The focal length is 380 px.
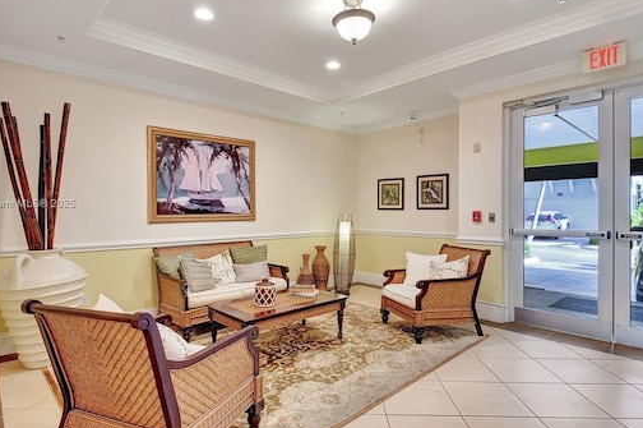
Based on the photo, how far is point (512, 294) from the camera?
445 centimetres

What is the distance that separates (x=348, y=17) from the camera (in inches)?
114

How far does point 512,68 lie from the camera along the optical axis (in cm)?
389

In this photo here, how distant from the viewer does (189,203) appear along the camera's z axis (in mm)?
4586

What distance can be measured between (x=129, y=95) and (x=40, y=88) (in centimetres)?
80

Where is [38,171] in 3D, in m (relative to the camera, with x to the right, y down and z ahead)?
(-2.61, -0.39, 3.48)

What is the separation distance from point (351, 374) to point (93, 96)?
3.68 meters

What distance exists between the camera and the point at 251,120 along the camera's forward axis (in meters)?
5.21

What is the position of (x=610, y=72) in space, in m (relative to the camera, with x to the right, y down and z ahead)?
(2.74, -1.34, 3.57)

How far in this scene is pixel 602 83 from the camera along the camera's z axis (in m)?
3.68

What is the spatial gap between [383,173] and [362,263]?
5.25 ft

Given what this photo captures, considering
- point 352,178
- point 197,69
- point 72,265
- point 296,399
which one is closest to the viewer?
point 296,399

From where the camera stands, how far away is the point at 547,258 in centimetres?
421

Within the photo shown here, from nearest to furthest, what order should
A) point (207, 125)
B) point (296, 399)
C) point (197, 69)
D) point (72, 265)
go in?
point (296, 399) → point (72, 265) → point (197, 69) → point (207, 125)

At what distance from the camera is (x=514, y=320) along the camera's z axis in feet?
14.6

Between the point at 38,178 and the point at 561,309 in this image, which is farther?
the point at 561,309

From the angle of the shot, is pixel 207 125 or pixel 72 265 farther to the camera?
pixel 207 125

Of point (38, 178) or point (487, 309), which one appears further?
point (487, 309)

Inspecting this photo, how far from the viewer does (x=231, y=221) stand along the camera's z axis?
4.98 meters

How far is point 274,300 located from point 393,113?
349 cm

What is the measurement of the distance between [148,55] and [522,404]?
4.21 m

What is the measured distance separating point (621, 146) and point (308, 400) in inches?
146

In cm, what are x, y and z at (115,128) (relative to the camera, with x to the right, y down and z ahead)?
(-220, -92, 402)
